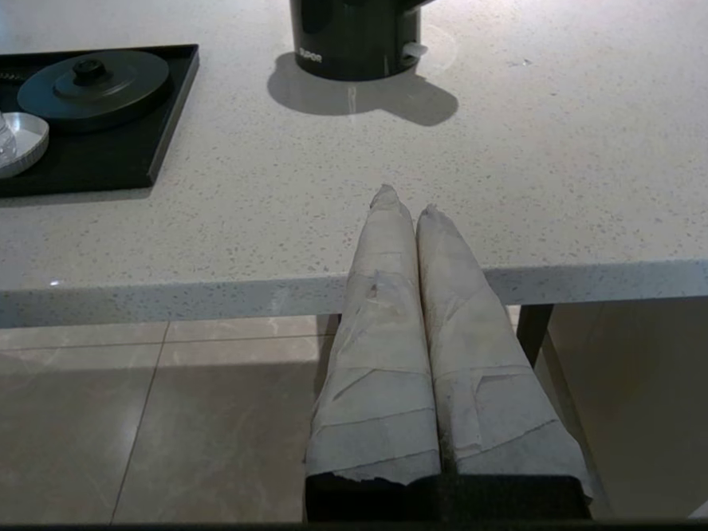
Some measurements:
> What distance separates the spot at column 77, row 513 from the camera, in centimeters?
About 104.9 cm
> Give me the depth of the spot at column 455, row 98. (in centimeters)
About 47.5 cm
> Looking at this photo, what's the depth of the spot at column 226, row 412, in centimeters?
About 117.8 cm
> Need depth of the spot at column 686, row 474 from the camera. (in centimeters)
About 73.6 cm
> camera to the spot at column 288, row 76 distance pls
(in centimeters)
About 52.1 cm
> Find the depth of the spot at column 143, row 272. (in centimeters)
About 32.9 cm
